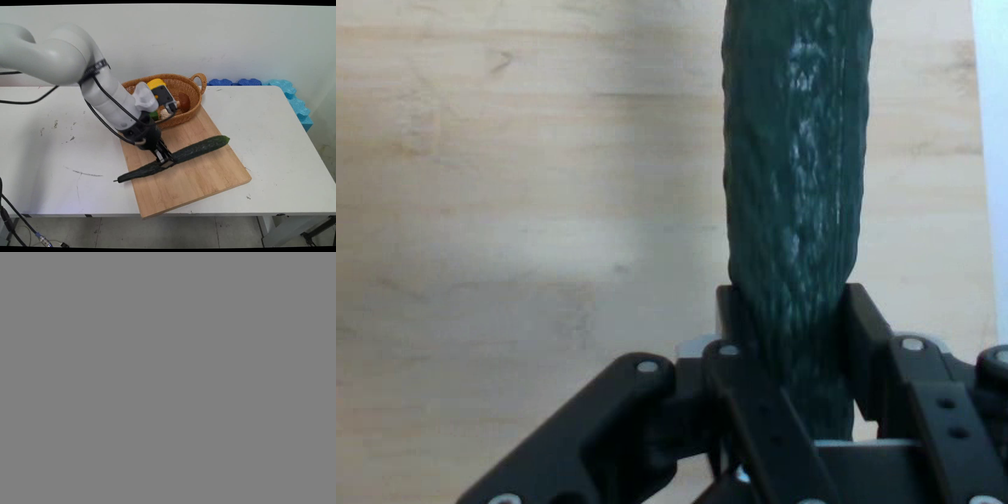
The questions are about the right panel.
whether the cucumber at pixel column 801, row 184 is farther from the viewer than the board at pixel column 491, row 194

Nope.

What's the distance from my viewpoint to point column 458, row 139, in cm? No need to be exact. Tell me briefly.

Maybe 27cm.

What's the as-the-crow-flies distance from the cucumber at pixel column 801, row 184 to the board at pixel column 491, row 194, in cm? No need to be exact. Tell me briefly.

Around 14cm.

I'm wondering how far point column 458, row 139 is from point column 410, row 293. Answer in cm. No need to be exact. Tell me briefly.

I'd say 6cm.

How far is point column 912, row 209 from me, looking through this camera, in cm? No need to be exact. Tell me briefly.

29cm, roughly.

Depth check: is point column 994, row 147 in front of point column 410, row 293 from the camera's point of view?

Nope.

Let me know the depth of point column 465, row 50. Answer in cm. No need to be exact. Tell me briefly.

Depth: 28cm.

